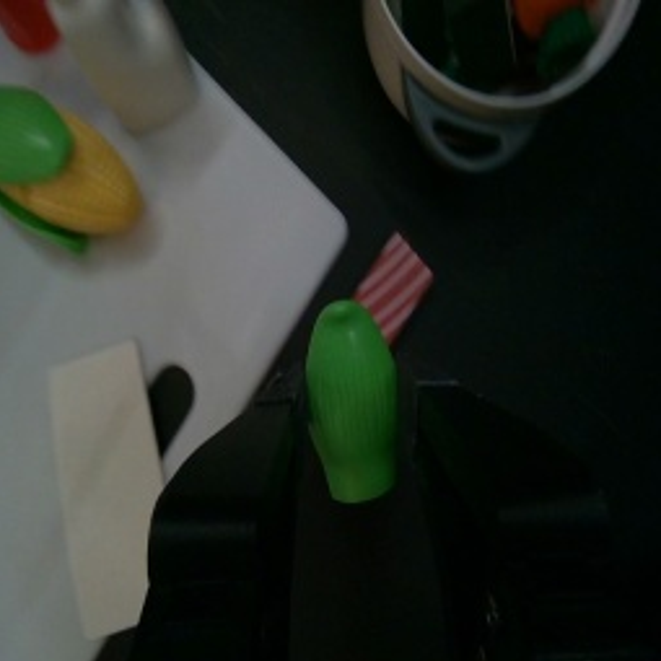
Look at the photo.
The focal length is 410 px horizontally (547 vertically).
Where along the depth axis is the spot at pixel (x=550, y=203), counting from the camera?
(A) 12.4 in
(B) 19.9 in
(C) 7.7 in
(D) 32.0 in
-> (C) 7.7 in
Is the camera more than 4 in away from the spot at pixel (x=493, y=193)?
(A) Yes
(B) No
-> (A) Yes
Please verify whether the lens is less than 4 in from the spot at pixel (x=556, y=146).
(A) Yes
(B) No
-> (B) No
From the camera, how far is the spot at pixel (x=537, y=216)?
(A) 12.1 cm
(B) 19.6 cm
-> (B) 19.6 cm
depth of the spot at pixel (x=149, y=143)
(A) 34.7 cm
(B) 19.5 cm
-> (B) 19.5 cm
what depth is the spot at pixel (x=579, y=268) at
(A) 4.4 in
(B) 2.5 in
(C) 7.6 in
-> (C) 7.6 in
